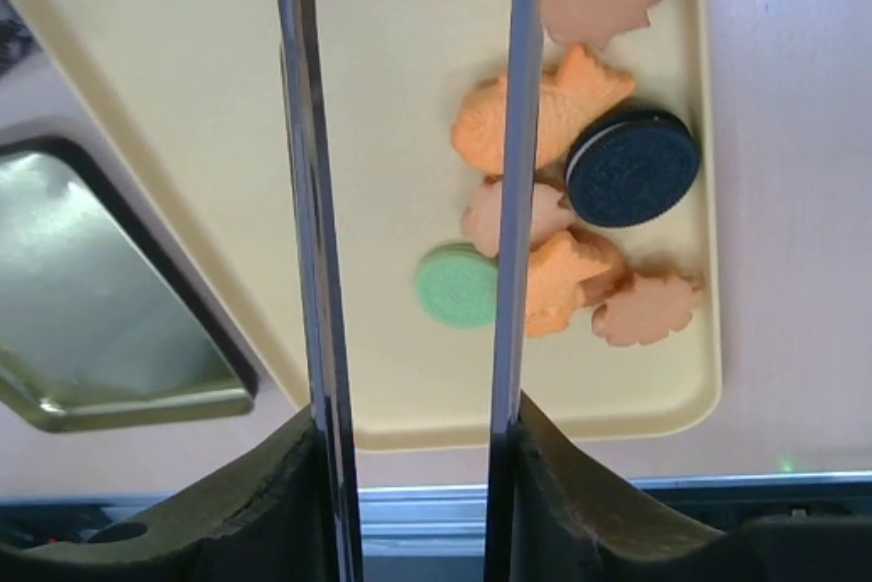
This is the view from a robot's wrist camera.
To push the fish-shaped orange cookie @ <583, 88> off the nearer of the photo's left and right edges, which side of it do I poke, right or left? -> Left
Which side border of the image, left or right, has less space between it and the fish-shaped orange cookie @ <583, 88>? -> Right
